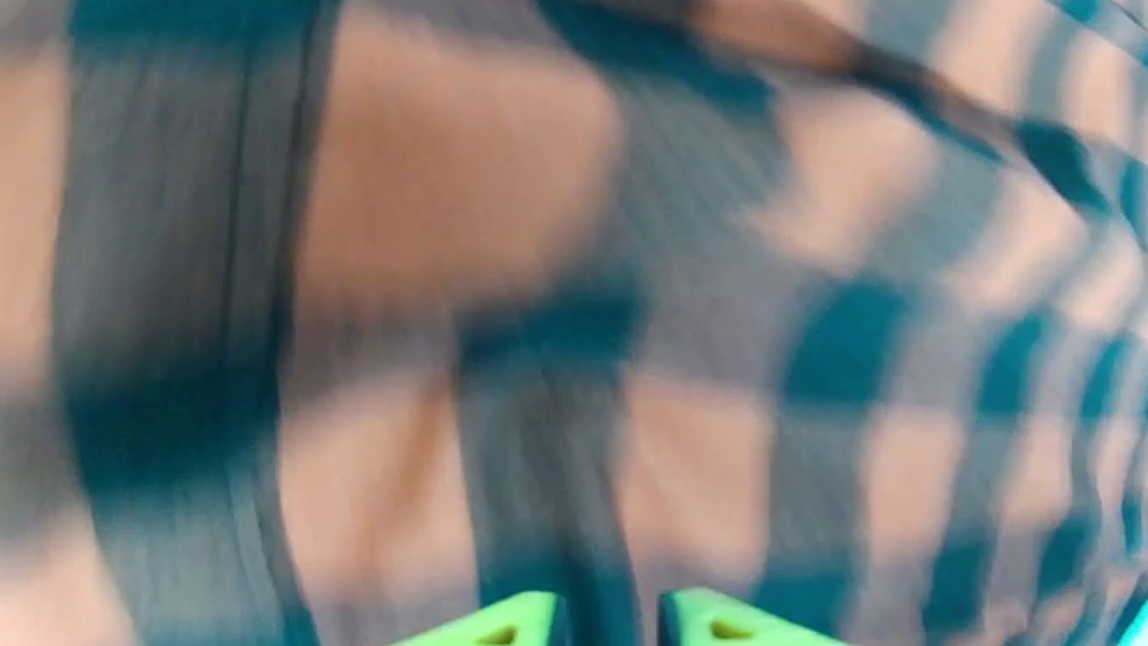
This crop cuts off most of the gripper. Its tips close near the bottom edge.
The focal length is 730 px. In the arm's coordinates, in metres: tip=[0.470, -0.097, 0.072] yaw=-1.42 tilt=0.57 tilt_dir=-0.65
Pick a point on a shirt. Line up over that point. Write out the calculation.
Shirt: pixel (608, 161)
Spot straight below the gripper: (499, 464)
Error right in the picture ≈ 0.024 m
Error up in the picture ≈ 0.062 m
Picture right, in the arm's axes = (cos(yaw), sin(yaw)) = (cos(-1.42), sin(-1.42)) = (0.150, -0.989)
Picture up, in the arm's axes = (-sin(yaw), cos(yaw)) = (0.989, 0.150)
Move = error right × picture right + error up × picture up = 0.024 × (0.150, -0.989) + 0.062 × (0.989, 0.150) = (0.065, -0.014) m
Target = tip + move = (0.470, -0.097) + (0.065, -0.014) = (0.535, -0.111) m
Distance to move = √(0.065² + (-0.014)²) = 0.066 m
Already lined up (within 0.02 m)? 0.066 ≥ 0.02, so no
